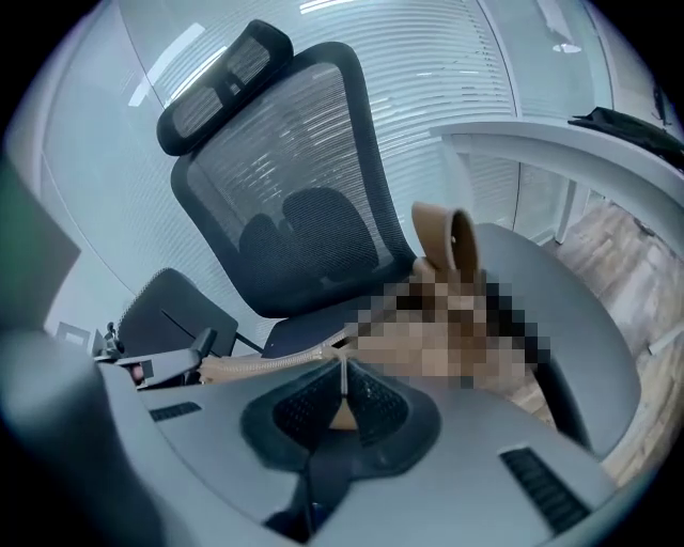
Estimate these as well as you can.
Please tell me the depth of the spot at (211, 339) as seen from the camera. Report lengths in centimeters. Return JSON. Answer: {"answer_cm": 30.2}
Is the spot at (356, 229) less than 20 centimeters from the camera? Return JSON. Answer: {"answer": false}
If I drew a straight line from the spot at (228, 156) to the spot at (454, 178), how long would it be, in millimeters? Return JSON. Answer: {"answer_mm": 596}
